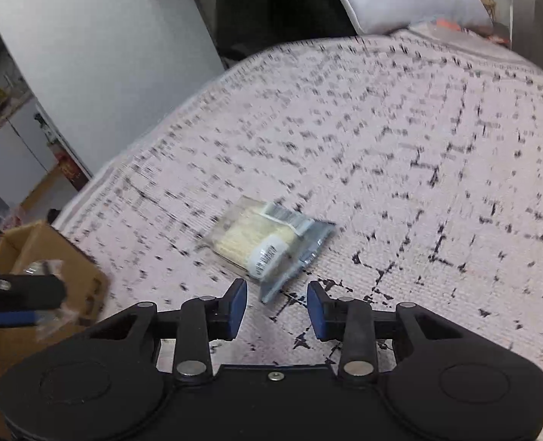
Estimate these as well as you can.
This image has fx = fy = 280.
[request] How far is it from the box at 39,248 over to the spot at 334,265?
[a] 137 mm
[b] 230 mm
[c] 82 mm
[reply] [b]
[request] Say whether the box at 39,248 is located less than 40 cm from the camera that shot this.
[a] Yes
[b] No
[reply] [a]
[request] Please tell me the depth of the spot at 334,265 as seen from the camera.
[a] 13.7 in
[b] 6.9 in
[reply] [b]
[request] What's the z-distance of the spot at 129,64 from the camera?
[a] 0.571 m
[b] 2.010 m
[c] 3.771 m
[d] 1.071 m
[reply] [d]
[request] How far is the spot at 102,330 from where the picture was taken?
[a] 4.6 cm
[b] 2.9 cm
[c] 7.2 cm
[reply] [c]
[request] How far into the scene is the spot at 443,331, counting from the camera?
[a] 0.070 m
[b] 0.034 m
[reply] [a]
